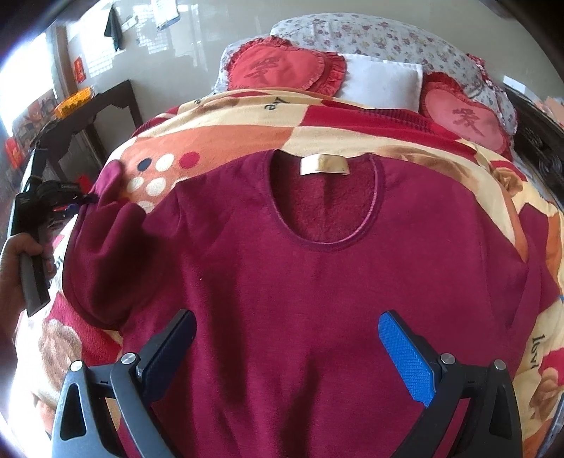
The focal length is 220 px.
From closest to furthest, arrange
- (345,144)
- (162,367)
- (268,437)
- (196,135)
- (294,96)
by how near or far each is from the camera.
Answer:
(162,367) < (268,437) < (345,144) < (196,135) < (294,96)

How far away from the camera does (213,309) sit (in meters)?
0.162

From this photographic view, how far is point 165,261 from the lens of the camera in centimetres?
18.6

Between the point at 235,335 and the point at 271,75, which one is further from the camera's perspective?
the point at 271,75

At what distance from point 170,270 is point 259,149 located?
170 mm

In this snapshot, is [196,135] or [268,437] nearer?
[268,437]

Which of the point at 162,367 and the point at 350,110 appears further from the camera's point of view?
the point at 350,110

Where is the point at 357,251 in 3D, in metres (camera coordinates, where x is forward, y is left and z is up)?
(0.172, -0.061, -0.001)

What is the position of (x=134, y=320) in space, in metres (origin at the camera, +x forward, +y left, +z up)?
(0.154, 0.133, -0.063)

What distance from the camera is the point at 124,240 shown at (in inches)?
6.64

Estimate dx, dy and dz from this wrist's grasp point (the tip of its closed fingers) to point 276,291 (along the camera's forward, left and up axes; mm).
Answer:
(43, 7, 3)

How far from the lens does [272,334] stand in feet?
0.505

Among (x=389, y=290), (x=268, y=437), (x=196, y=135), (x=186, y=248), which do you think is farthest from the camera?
(x=196, y=135)

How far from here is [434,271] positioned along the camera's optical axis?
0.141 meters

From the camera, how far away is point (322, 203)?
0.200 m

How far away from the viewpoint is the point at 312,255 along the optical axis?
0.593 ft

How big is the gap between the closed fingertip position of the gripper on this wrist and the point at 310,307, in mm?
38

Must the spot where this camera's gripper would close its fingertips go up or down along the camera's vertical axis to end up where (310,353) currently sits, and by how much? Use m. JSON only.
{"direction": "down", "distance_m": 0.037}

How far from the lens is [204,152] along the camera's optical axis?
0.843 ft

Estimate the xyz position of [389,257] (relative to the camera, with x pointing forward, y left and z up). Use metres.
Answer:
(0.161, -0.085, -0.006)

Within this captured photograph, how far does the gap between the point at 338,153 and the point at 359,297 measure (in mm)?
160

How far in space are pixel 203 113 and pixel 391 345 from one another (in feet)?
1.394

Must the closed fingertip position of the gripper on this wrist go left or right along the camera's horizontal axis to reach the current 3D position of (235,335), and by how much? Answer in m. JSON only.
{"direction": "left", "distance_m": 0.038}

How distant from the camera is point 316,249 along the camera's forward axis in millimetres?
182

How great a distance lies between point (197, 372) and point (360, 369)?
0.392ft

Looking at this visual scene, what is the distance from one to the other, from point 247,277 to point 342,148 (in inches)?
7.09
